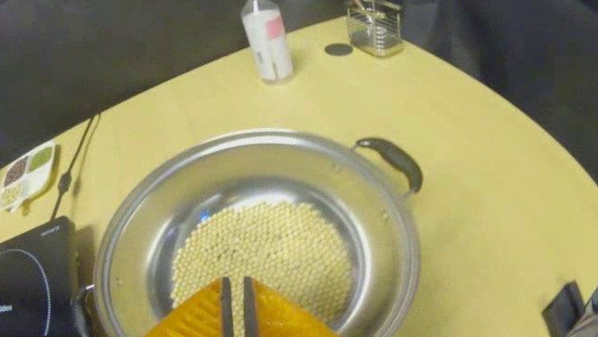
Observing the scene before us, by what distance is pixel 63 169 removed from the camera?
0.406 metres

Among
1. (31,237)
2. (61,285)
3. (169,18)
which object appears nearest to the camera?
(61,285)

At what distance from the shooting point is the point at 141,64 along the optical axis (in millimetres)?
484

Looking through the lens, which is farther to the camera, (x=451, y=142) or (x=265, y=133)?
(x=451, y=142)

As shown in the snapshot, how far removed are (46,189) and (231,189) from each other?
36.5 centimetres

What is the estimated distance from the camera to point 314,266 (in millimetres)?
271

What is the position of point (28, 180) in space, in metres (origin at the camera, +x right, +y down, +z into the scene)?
(-0.487, 0.033, 0.367)

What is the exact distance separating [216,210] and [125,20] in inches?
16.75

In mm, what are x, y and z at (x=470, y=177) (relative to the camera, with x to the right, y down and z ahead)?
(216, 14, 320)

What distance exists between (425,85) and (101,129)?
1.946 feet

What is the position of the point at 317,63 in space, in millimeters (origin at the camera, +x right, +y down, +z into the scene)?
(42, -216, 509)

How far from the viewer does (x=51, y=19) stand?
1.025 ft

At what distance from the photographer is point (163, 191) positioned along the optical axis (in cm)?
27.4

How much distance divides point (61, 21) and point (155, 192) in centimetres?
42.2

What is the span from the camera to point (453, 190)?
31.4 centimetres

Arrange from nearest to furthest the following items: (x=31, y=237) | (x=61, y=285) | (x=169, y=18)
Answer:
(x=61, y=285), (x=31, y=237), (x=169, y=18)

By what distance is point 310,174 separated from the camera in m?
0.292

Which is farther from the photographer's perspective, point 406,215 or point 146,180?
point 146,180

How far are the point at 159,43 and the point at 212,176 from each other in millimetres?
371

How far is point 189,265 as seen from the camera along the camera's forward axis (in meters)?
0.284

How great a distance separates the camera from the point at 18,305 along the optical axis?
187 millimetres

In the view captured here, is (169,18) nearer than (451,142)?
No

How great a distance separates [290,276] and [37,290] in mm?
289
